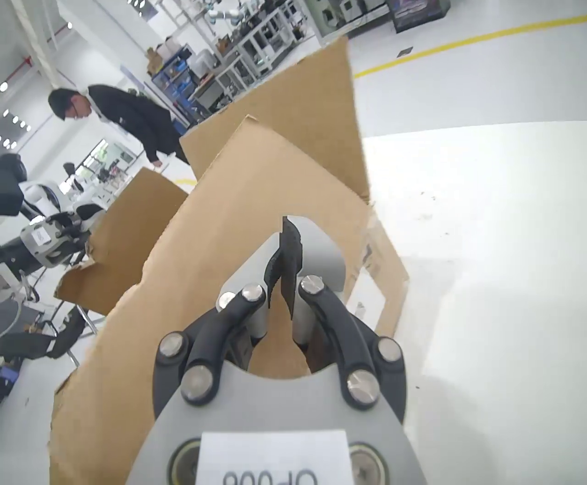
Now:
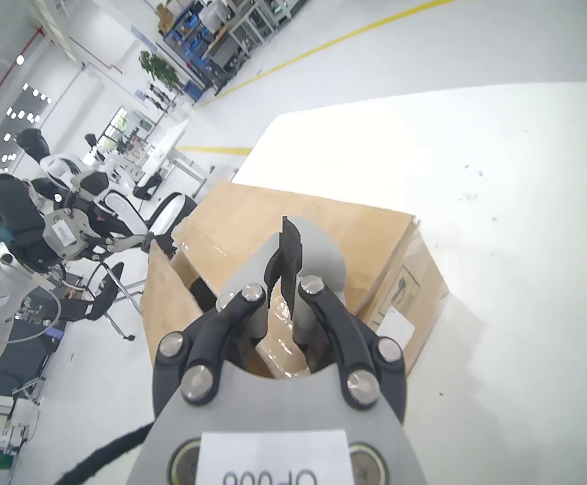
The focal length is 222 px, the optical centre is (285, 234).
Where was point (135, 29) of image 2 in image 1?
[124, 68]
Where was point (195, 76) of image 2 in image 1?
[181, 115]
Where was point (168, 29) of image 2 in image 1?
[157, 70]
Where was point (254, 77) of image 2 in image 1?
hidden
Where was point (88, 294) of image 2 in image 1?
[51, 328]
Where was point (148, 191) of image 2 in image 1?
hidden
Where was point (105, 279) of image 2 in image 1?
[71, 312]
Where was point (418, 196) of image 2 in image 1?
[384, 219]
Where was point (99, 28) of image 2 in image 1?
[88, 64]
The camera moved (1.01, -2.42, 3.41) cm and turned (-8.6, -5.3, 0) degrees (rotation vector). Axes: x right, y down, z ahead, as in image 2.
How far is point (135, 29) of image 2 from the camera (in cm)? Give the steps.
In image 1: (124, 68)
Lens distortion: too large to triangulate
Depth ≈ 453.0 cm
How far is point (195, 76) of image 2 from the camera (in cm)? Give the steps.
In image 1: (181, 115)
Lens distortion: small
Corrected for the turn = (181, 115) rotated by (8.6, 5.3, 0) degrees = (196, 74)
Parallax in y = 74 − 76 = -2 px, too small to triangulate
Depth ≈ 540.0 cm
